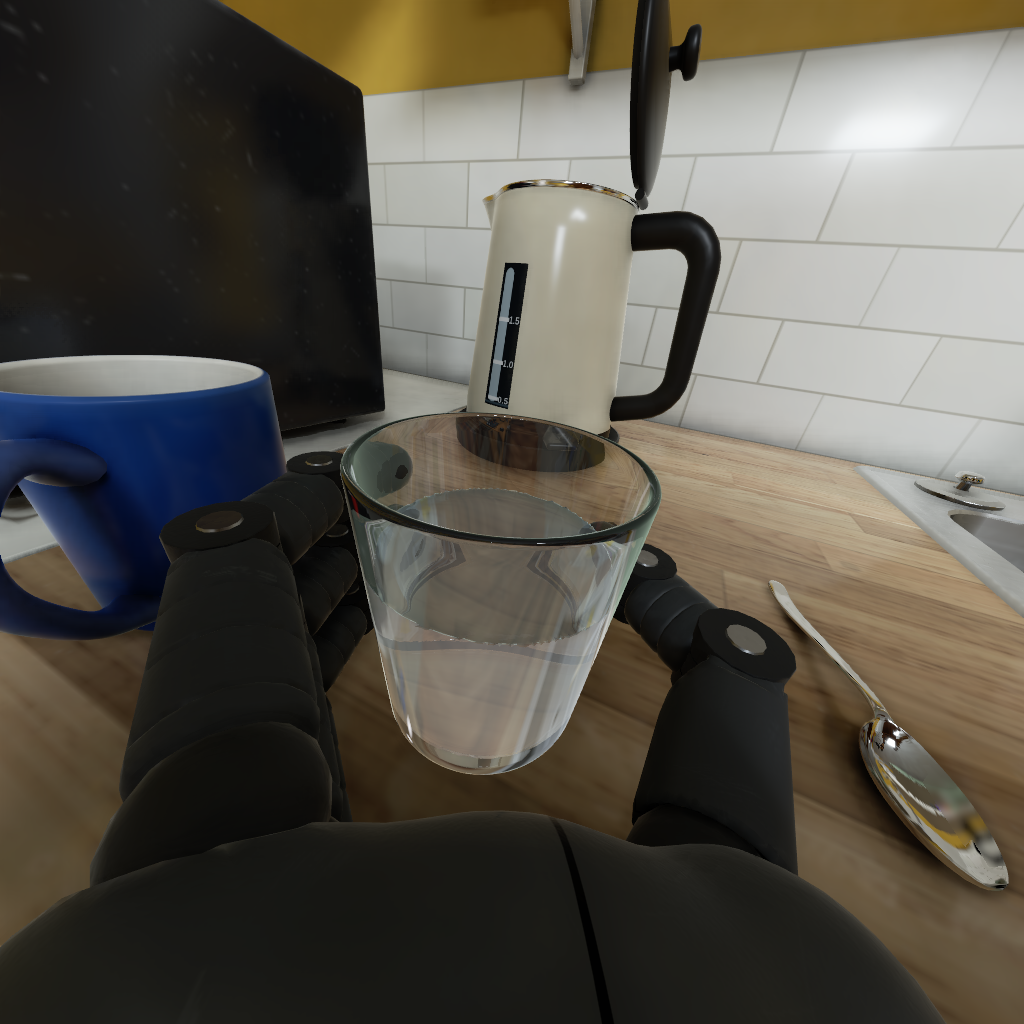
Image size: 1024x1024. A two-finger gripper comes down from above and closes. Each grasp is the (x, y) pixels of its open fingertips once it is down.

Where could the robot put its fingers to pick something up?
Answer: [[798, 698], [897, 711]]

